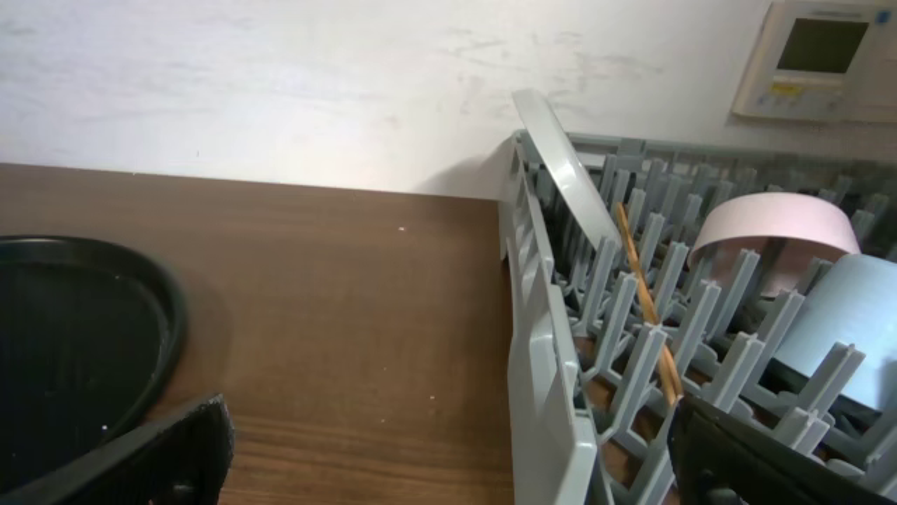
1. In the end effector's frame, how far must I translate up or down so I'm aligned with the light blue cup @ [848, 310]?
In the gripper's own frame, the vertical correction needed to align with the light blue cup @ [848, 310] is 7.9 cm down.
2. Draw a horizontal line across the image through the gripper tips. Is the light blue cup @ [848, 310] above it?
Yes.
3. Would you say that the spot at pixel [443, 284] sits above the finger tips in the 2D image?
Yes.
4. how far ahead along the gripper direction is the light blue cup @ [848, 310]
Around 17.0 cm forward.
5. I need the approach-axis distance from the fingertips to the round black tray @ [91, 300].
25.4 cm from the fingertips.
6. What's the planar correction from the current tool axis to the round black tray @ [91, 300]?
Shift 29.9 cm to the left and 12.5 cm down.
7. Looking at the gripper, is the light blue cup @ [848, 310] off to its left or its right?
It's right for the light blue cup @ [848, 310].
